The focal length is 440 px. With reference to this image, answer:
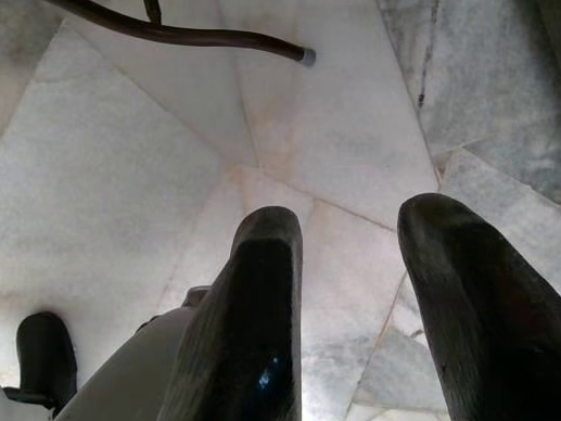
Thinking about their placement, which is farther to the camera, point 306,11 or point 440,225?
point 306,11

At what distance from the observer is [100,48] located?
0.685m

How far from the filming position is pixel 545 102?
67.5 centimetres

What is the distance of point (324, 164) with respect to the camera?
66.8cm

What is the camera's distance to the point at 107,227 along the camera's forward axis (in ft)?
2.165

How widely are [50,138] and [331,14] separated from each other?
47.2cm

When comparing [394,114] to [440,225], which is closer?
[440,225]

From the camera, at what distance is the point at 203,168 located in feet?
2.191

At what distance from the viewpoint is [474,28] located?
27.20 inches

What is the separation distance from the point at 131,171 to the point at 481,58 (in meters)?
0.576

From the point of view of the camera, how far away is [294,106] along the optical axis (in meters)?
0.676

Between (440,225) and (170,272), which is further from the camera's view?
(170,272)

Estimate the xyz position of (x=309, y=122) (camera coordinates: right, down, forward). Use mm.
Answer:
(46, -136, 674)

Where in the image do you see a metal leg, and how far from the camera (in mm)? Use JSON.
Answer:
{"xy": [151, 27], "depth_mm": 526}

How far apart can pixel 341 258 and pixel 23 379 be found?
0.459m

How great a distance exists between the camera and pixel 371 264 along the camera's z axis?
0.653 m

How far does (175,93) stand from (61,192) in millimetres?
224

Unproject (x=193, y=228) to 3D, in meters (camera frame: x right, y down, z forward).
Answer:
(-0.128, 0.027, 0.660)
